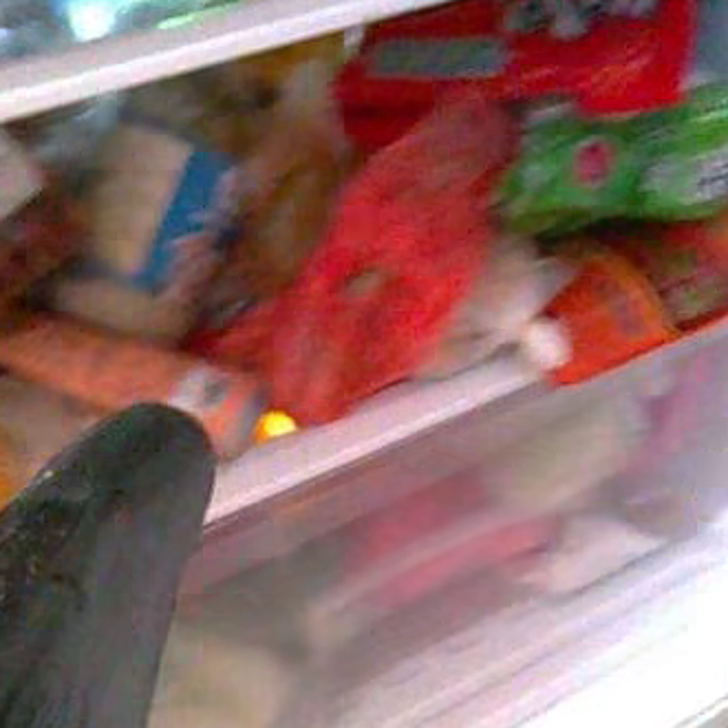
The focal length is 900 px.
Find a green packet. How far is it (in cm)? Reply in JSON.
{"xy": [656, 142], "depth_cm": 47.8}
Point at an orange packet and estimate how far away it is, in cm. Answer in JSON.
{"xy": [689, 272], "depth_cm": 51.0}
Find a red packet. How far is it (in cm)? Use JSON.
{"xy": [371, 285], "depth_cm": 45.4}
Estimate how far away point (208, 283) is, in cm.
46.1
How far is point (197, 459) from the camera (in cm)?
10.0
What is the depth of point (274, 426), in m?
0.478
